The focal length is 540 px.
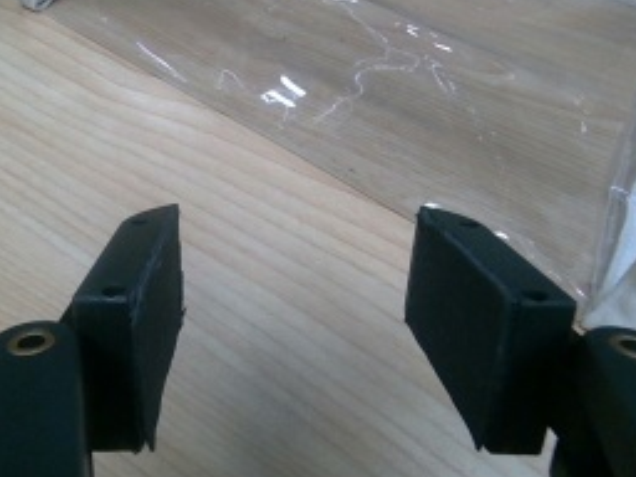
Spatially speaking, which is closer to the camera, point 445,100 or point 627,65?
point 445,100

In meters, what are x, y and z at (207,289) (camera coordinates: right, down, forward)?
(-0.031, 0.014, 0.150)

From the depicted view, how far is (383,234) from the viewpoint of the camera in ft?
0.565

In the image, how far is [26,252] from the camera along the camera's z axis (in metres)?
0.146

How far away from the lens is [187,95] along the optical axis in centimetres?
19.5

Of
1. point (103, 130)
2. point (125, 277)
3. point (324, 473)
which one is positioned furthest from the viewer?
point (103, 130)

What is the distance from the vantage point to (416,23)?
9.67 inches

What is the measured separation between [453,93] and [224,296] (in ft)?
0.422

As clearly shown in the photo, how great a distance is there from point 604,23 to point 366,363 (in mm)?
216

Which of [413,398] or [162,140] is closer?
[413,398]

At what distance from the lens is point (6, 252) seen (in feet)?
0.474

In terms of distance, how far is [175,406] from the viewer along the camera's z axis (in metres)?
0.129

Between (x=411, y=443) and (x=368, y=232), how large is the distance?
6.3 centimetres

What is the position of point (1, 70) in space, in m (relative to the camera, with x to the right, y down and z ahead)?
(-0.119, -0.064, 0.188)

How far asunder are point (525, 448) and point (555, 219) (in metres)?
0.121

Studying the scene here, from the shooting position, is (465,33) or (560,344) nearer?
(560,344)

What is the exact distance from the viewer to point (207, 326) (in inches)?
5.64

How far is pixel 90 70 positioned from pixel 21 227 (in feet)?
0.247

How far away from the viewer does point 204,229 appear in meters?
0.161

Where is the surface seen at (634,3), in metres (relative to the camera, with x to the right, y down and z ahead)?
(0.152, -0.115, 0.283)

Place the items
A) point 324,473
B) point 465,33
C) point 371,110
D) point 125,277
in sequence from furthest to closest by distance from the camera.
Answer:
point 465,33
point 371,110
point 324,473
point 125,277

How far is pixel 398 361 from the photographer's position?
14.7 centimetres

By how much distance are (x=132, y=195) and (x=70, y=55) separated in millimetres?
77
